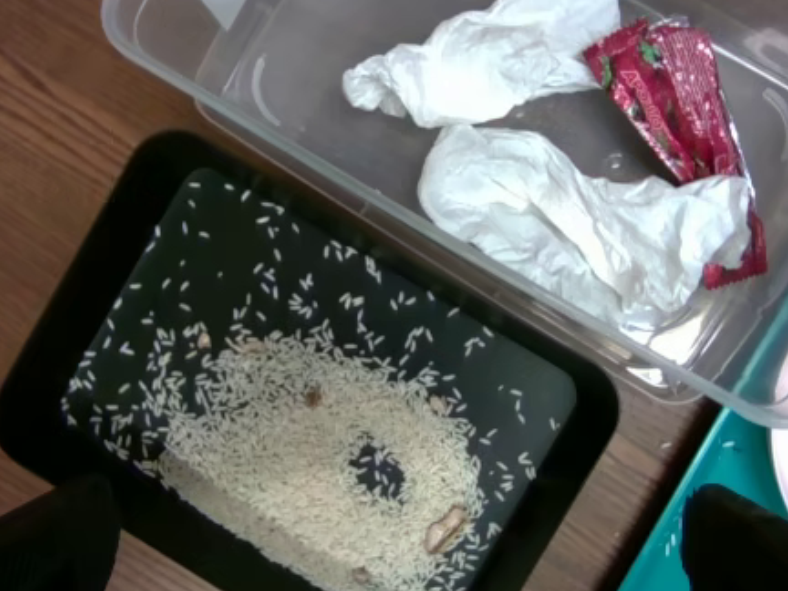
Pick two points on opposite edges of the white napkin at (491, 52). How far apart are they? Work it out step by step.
Physical size ≈ 14.6 cm
Edges: (349, 99), (618, 12)
Size in the image = sqrt((618 - 349)^2 + (99 - 12)^2) = 283 px
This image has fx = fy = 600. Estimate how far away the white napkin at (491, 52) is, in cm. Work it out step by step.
Depth = focal length * physical size / size in the image = 600 * 14.6 / 283 = 31.0 cm
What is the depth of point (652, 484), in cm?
31.5
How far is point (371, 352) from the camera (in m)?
0.321
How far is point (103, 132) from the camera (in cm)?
33.4
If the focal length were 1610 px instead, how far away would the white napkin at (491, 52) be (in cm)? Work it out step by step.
Depth = focal length * physical size / size in the image = 1610 * 14.6 / 283 = 83.1 cm
